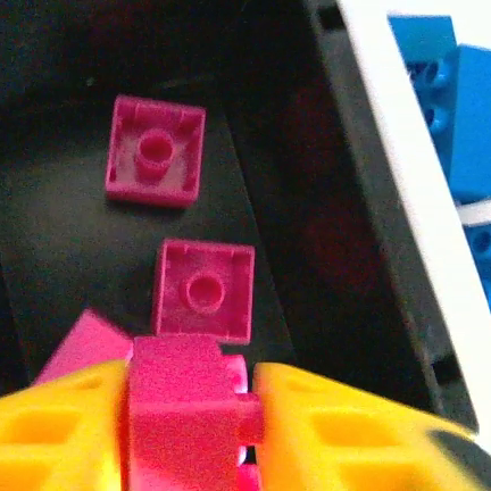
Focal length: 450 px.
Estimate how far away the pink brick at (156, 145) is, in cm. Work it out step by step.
Real size ≈ 3.6 cm
Endpoints: (150, 204), (161, 101)
Apparent size = √((161 - 150)² + (204 - 101)²) = 104 px
Distance from the camera = focal length × real size / apparent size = 450 × 3.6 / 104 = 15.6 cm
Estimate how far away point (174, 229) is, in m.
0.173
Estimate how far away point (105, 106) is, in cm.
17.4
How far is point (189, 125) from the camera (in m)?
0.157
